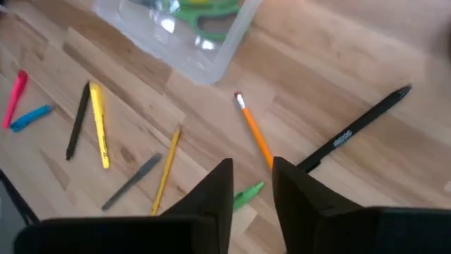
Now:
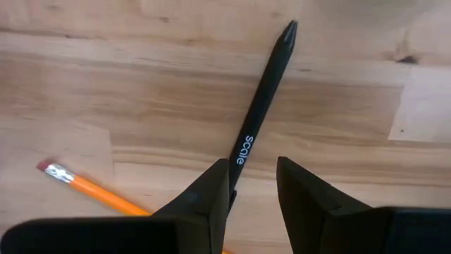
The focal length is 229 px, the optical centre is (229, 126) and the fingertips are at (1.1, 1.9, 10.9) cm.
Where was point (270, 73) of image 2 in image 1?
[380, 106]
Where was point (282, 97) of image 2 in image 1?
[379, 123]
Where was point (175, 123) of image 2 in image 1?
[310, 106]
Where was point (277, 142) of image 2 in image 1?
[362, 147]
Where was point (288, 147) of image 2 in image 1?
[368, 154]
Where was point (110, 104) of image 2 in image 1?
[286, 81]
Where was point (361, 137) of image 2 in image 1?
[419, 175]
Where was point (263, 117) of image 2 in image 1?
[361, 128]
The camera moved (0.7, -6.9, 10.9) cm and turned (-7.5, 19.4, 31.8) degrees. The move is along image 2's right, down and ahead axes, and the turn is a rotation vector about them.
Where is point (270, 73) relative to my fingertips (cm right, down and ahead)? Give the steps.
In image 1: (380, 106)
Lens distortion: small
Without the rotation = (380, 106) rotated by (7.5, -19.4, -31.8) degrees = (257, 31)
Disparity in y = 31 - 73 = -42 px
Pixels from centre = 31 - 126 = -95 px
Depth = (focal length * move down - pixels from centre * move ahead) / disparity = (229 * (-6.9) - (-95) * 10.9) / (-42) = (-1580.1 - (-1035.5)) / (-42) = -544.6 / (-42) = 13.0 cm
Right of the camera = (x - centre x) * depth / focal length = (270 - 229) * 13.0 / 229 = 2.3 cm
Down from the camera = (y - centre y) * depth / focal length = (73 - 126) * 13.0 / 229 = -3.0 cm
From the fingertips = (right, down, depth) - fingertips = (2.3, -3.0, 13.0) - (1.1, 1.9, 10.9) = (1.2, -4.9, 2.1) cm
Between the fingers? no
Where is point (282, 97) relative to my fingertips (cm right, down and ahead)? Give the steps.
In image 1: (379, 123)
Lens distortion: small
Without the rotation = (379, 123) rotated by (7.5, -19.4, -31.8) degrees = (263, 45)
Disparity in y = 45 - 97 = -52 px
Pixels from centre = 45 - 126 = -81 px
Depth = (focal length * move down - pixels from centre * move ahead) / disparity = (229 * (-6.9) - (-81) * 10.9) / (-52) = (-1580.1 - (-882.9)) / (-52) = -697.2 / (-52) = 13.4 cm
Right of the camera = (x - centre x) * depth / focal length = (282 - 229) * 13.4 / 229 = 3.1 cm
Down from the camera = (y - centre y) * depth / focal length = (97 - 126) * 13.4 / 229 = -1.7 cm
From the fingertips = (right, down, depth) - fingertips = (3.1, -1.7, 13.4) - (1.1, 1.9, 10.9) = (2.0, -3.6, 2.5) cm
Between the fingers? no
